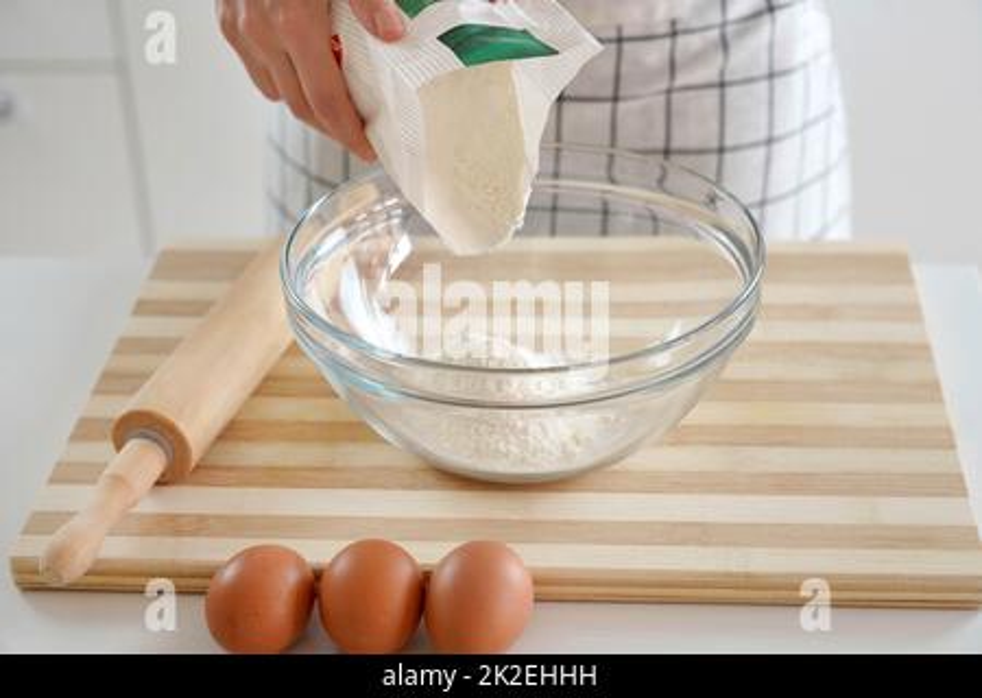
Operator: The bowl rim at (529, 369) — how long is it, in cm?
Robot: I'd guess 22.2 cm.
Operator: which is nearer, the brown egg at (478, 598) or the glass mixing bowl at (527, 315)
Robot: The nearer one is the brown egg.
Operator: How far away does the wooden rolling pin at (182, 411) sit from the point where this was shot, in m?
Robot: Maybe 1.104 m.
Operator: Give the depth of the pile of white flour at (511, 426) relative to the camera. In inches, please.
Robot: Roughly 42.2 in.
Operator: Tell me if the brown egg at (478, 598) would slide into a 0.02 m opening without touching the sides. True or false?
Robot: false
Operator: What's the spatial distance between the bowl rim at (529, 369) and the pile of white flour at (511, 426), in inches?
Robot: Somewhere around 1.8 in.
